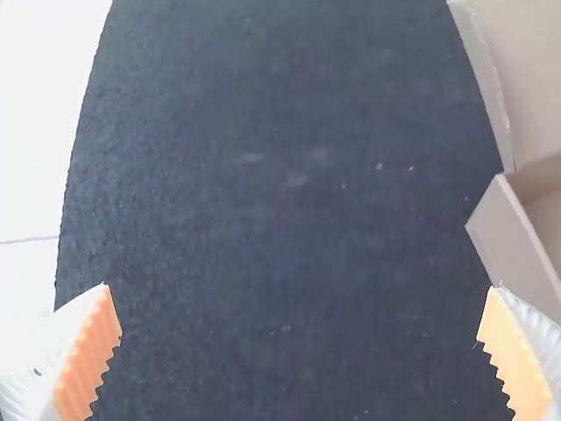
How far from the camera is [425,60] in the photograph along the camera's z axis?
1.510 ft

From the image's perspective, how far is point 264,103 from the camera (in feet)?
1.438

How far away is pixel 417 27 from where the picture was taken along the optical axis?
0.484m

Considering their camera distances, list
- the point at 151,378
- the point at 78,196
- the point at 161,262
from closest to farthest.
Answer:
1. the point at 151,378
2. the point at 161,262
3. the point at 78,196

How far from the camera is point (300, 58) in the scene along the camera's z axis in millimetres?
463

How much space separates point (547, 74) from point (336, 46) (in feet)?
0.776

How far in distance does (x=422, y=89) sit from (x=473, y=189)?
0.377 feet

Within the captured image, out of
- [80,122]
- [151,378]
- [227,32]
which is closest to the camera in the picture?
[151,378]

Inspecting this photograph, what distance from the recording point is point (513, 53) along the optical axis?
293 millimetres

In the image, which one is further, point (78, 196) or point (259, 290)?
point (78, 196)

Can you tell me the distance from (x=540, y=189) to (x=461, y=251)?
0.087 meters

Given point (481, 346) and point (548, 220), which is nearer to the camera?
point (481, 346)

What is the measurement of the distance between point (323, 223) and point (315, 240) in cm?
1.6

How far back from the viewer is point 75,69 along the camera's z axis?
0.478 meters

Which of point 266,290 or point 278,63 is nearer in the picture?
point 266,290

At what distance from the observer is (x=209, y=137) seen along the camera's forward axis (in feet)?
1.388

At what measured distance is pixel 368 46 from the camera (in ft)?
1.542

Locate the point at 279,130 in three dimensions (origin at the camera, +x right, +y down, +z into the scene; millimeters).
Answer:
(-21, -79, 424)

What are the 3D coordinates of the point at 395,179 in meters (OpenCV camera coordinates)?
(0.078, -0.034, 0.400)

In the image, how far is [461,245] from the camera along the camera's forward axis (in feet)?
1.223

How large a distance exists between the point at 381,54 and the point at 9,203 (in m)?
0.412

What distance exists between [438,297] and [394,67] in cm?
23.4

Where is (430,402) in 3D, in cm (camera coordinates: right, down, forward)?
(9.4, 13.4, 32.1)
